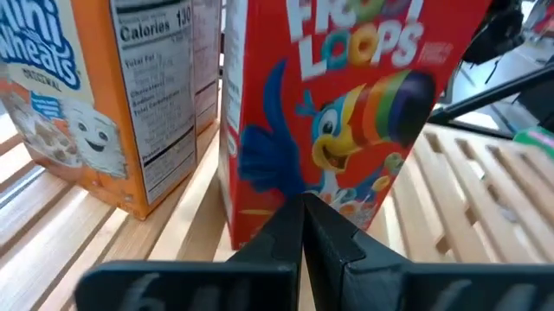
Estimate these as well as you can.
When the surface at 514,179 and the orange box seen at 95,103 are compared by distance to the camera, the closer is the orange box seen at 95,103.
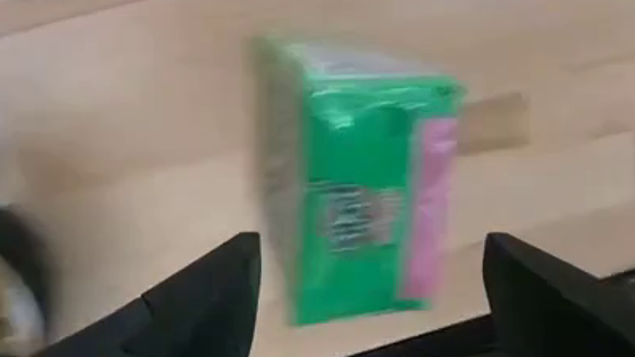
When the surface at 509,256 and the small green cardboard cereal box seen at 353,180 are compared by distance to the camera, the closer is the surface at 509,256.
